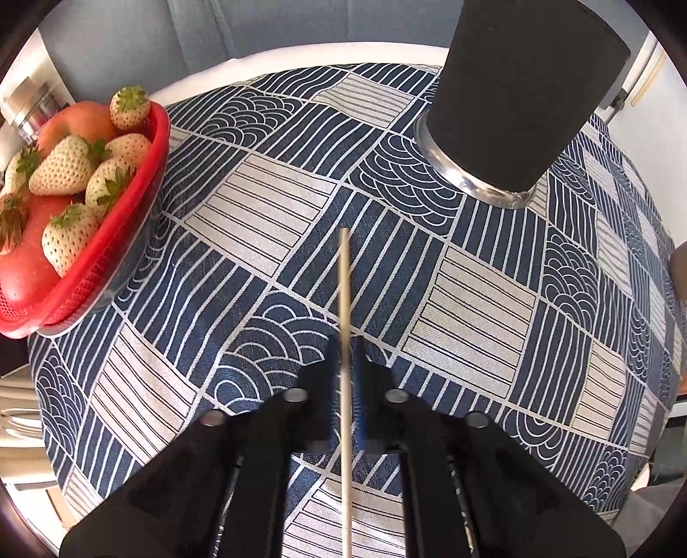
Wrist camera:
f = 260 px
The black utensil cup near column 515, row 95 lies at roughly 9.3 centimetres from the camera.
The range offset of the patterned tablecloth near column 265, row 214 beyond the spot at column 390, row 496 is 5.1 centimetres.
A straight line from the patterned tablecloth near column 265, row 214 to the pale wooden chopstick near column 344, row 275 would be 6.2 centimetres long.
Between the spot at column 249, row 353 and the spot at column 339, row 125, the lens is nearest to the spot at column 249, row 353.
